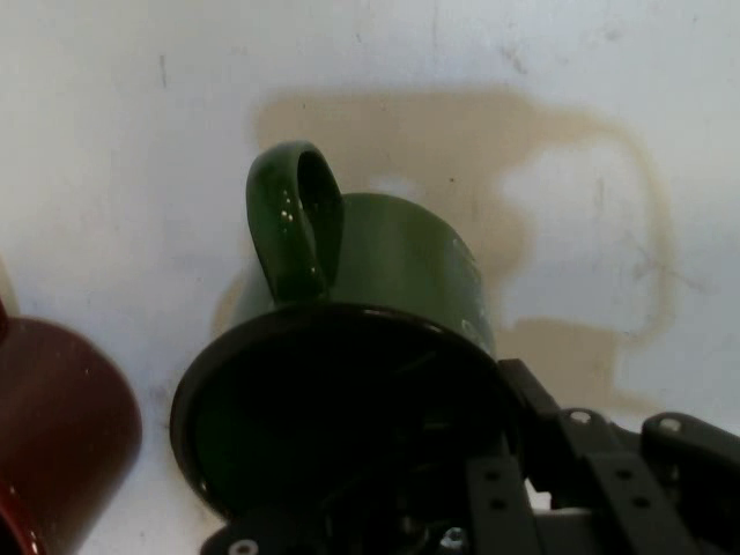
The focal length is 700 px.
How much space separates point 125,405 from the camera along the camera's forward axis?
0.270 meters

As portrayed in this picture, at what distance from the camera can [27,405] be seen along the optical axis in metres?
0.234

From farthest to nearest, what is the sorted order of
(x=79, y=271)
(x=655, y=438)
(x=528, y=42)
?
(x=79, y=271) → (x=528, y=42) → (x=655, y=438)

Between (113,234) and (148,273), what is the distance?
19 millimetres

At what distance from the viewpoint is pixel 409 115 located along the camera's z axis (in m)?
0.236

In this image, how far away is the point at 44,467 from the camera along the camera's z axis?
0.223m

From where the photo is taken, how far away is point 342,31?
0.756 ft

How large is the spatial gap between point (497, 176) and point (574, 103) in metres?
0.034

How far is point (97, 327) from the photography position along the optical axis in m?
0.268

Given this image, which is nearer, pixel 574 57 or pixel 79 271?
pixel 574 57

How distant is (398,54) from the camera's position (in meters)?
0.231

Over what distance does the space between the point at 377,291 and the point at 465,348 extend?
2.2cm

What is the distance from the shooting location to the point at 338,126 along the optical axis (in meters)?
0.239

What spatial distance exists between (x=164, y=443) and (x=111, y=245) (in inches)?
3.27

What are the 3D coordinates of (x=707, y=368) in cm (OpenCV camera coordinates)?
(12.2, 3.3, 25.7)

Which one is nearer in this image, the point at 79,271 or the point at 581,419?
the point at 581,419

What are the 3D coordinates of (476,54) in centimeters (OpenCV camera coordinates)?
(3.5, -7.3, 23.0)

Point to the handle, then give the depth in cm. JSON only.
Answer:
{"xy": [295, 221], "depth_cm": 13.6}
